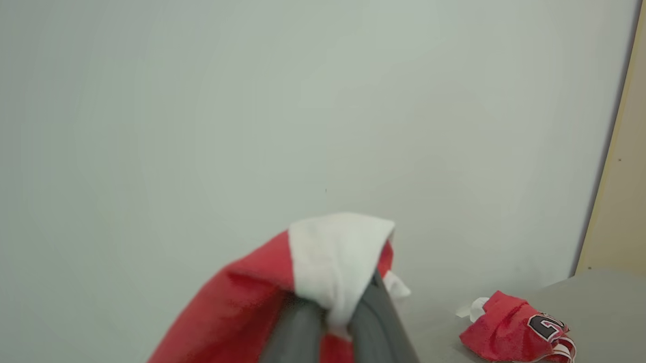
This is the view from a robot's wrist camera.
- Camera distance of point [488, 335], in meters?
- 0.548 m.
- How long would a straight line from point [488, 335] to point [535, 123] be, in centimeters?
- My estimate is 78.7 cm.
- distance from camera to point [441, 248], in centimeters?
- Estimated at 93.2 cm.
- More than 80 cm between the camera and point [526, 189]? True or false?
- True
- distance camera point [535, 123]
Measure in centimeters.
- It's roughly 106.0 cm from the lens.
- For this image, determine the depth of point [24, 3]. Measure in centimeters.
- 43.9 cm, roughly.
